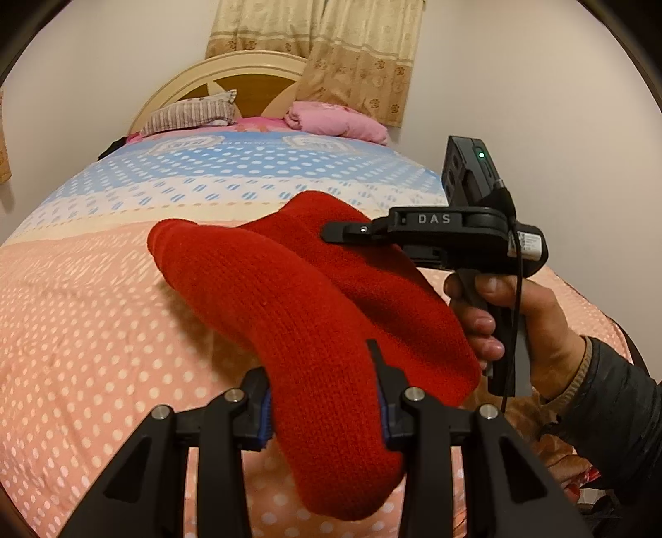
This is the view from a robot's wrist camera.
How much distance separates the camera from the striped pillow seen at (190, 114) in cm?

109.6

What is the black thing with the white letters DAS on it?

It is a hand-held gripper device that someone is holding.

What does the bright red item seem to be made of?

Knitted fabric or yarn

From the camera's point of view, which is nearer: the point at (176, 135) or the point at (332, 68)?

point at (176, 135)

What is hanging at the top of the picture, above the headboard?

It is a pair of cream and tan patterned curtains.

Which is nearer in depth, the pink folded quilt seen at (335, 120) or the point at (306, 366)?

point at (306, 366)

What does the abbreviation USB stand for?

Universal Serial Bus

